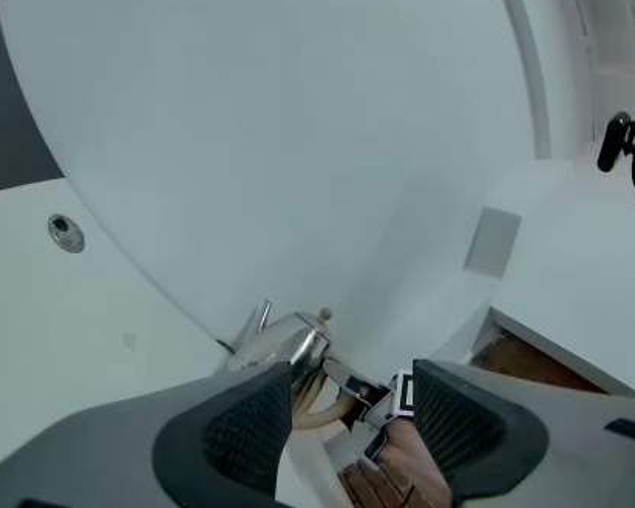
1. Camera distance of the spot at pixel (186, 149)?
I'd estimate 36.6 centimetres.
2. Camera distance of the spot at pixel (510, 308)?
I'd estimate 56.1 centimetres.
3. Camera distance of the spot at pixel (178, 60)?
I'd estimate 30.3 centimetres.
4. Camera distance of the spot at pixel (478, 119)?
I'd estimate 54.6 centimetres.
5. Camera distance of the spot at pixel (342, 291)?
I'd estimate 57.8 centimetres.
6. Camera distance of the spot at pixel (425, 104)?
I'd estimate 47.9 centimetres.
